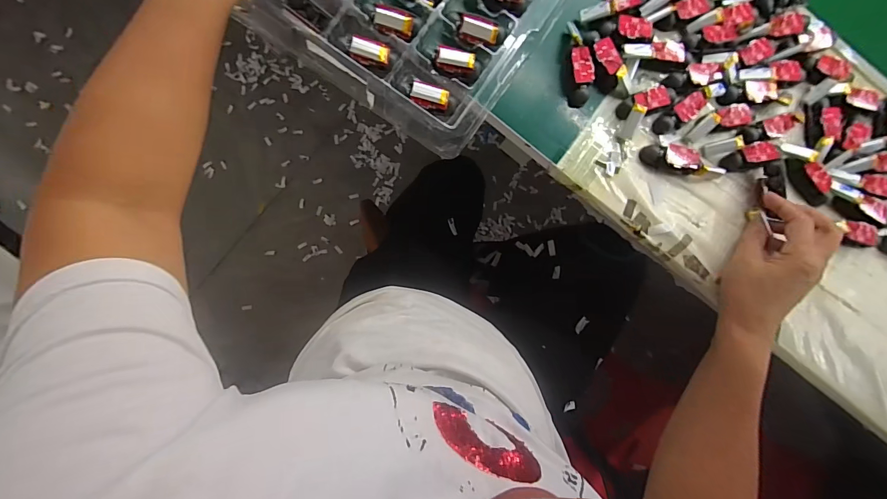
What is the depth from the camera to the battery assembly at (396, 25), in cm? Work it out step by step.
Edge pixels: (372, 12), (413, 29)
Real size parallel to the image plane ~ 4.3 cm
Size in pixels = sqrt((413 - 372)**2 + (29 - 12)**2) = 44 px
Focal length ~ 380 px
Depth = focal length * real size / size in pixels = 380 * 4.3 / 44 = 37.1 cm
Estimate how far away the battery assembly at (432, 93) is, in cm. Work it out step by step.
Edge pixels: (409, 91), (448, 105)
Real size parallel to the image plane ~ 4.0 cm
Size in pixels = sqrt((448 - 409)**2 + (105 - 91)**2) = 41 px
Depth = focal length * real size / size in pixels = 380 * 4.0 / 41 = 37.1 cm
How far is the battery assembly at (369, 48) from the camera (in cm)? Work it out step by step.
Edge pixels: (348, 47), (389, 58)
Real size parallel to the image plane ~ 4.1 cm
Size in pixels = sqrt((389 - 348)**2 + (58 - 47)**2) = 42 px
Depth = focal length * real size / size in pixels = 380 * 4.1 / 42 = 37.1 cm
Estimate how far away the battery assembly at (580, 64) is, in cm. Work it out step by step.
Edge pixels: (573, 21), (574, 108)
Real size parallel to the image plane ~ 9.1 cm
Size in pixels = sqrt((574 - 573)**2 + (108 - 21)**2) = 87 px
Depth = focal length * real size / size in pixels = 380 * 9.1 / 87 = 39.7 cm
